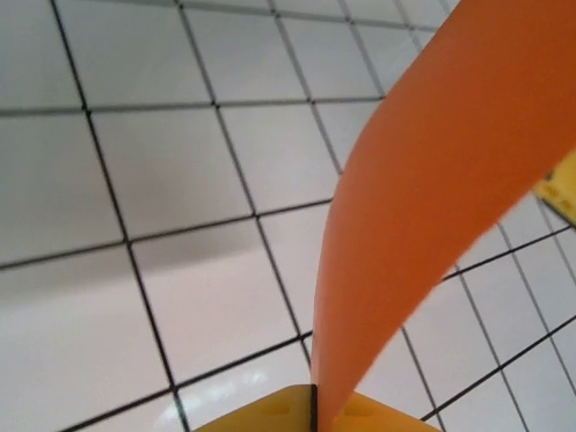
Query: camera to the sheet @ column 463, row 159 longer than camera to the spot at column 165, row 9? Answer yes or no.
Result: no
